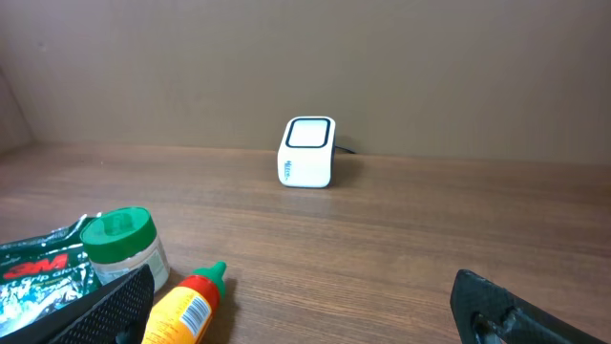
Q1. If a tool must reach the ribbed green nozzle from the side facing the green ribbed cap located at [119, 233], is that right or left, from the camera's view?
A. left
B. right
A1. A. left

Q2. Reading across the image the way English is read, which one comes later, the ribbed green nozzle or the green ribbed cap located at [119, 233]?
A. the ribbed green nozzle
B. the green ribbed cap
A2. A. the ribbed green nozzle

